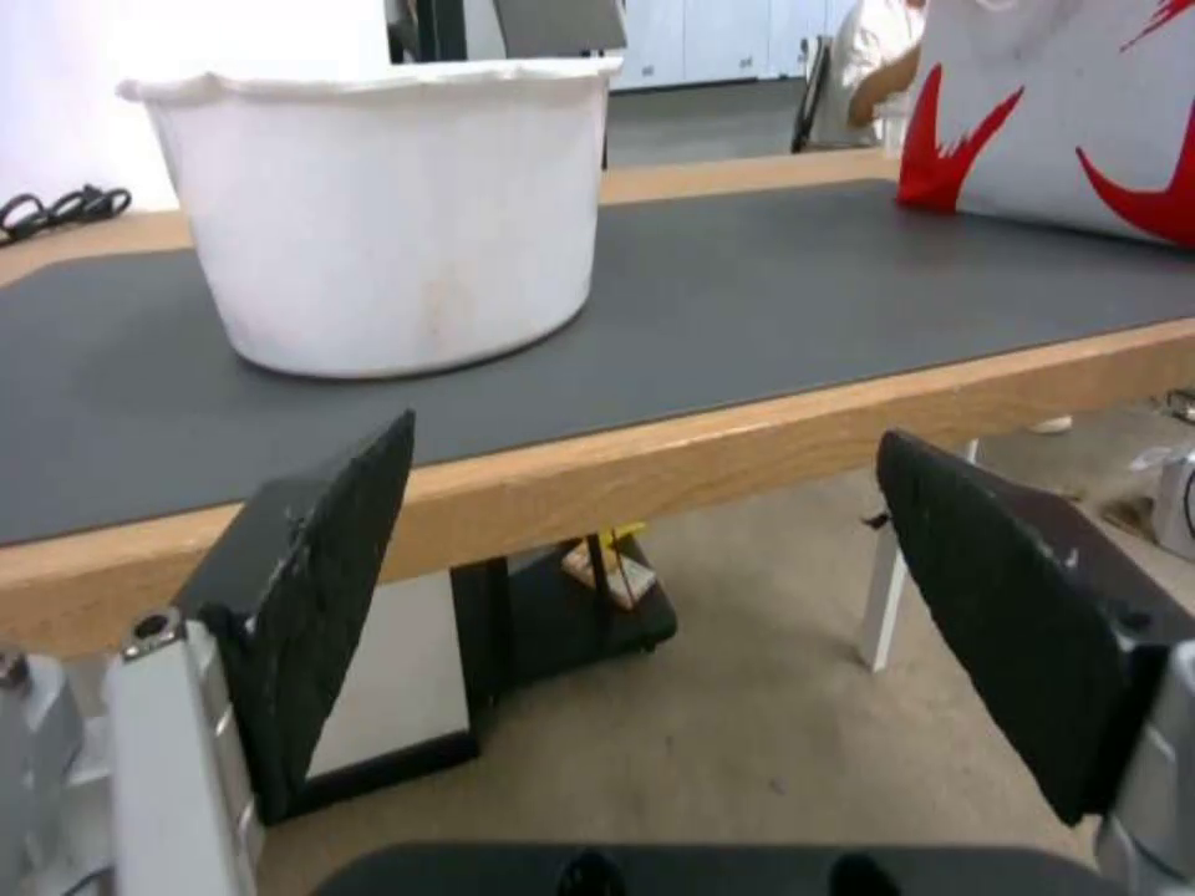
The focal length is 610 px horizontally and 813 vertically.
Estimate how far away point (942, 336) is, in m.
0.30
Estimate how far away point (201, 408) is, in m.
0.26
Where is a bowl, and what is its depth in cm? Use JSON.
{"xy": [386, 210], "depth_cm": 23.7}
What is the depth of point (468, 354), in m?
0.28
